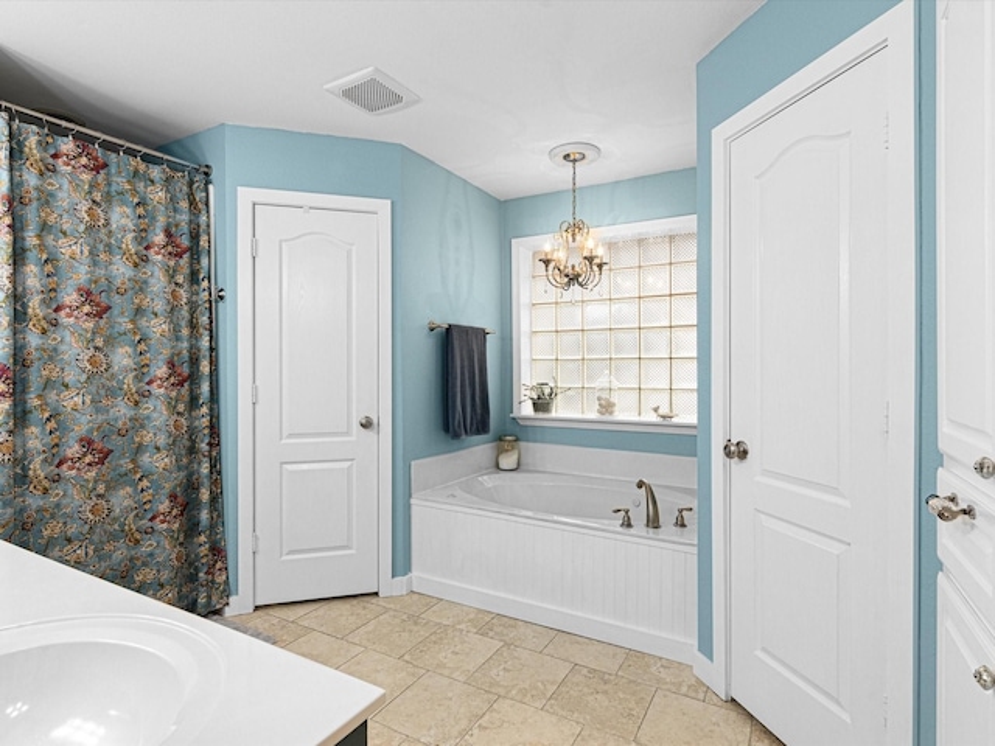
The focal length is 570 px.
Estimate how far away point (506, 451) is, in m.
3.850
